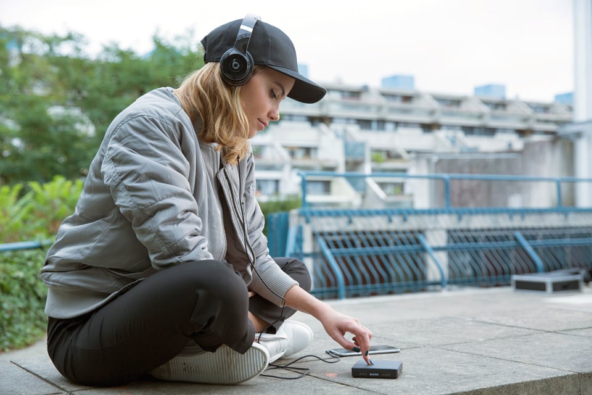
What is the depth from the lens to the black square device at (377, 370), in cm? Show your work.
Opposite edges: (351, 369), (402, 369)
Actual size across the view ≈ 18.4 cm
Size in the image = 402 - 351 = 51 px
Focal length ≈ 600 px
Depth = focal length * actual size / size in the image = 600 * 18.4 / 51 = 216.5 cm
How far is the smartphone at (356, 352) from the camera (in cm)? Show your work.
Opposite edges: (327, 353), (399, 348)
Actual size across the view ≈ 31.3 cm
Size in the image = sqrt((399 - 327)^2 + (353 - 348)^2) = 72 px
Depth = focal length * actual size / size in the image = 600 * 31.3 / 72 = 260.8 cm
